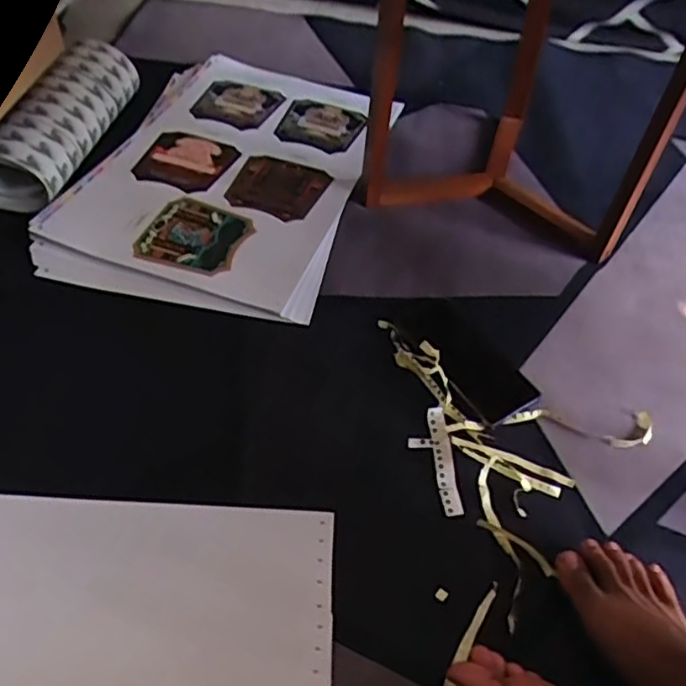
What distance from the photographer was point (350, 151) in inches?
41.47

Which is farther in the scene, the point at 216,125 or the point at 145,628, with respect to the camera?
the point at 216,125

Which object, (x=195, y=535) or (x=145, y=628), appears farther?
(x=195, y=535)

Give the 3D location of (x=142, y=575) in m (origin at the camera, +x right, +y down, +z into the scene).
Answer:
(-0.168, 0.195, 0.550)

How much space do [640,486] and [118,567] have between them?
491 millimetres

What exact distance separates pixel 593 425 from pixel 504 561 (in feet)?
0.63

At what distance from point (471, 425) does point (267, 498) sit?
0.22 meters

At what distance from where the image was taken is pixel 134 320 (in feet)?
2.38

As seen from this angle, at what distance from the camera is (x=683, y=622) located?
0.53 metres

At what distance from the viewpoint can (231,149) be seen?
1.03m

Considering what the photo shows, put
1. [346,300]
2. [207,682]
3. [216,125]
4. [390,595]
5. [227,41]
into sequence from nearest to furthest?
[207,682], [390,595], [346,300], [216,125], [227,41]

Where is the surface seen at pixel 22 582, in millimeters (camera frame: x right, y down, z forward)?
(-262, 196, 536)

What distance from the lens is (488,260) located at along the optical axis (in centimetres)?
87.9

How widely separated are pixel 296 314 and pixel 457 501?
0.955 ft

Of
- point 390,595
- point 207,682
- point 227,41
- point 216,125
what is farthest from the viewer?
point 227,41

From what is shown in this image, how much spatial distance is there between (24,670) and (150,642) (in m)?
0.09

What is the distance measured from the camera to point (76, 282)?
2.643ft

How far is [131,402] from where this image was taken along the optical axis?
0.66m

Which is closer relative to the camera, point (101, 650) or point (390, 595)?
point (101, 650)

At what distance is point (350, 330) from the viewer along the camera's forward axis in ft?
2.50

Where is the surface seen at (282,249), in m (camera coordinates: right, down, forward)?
(-0.078, -0.122, 0.856)

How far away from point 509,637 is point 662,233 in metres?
0.57

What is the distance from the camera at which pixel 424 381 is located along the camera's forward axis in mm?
716
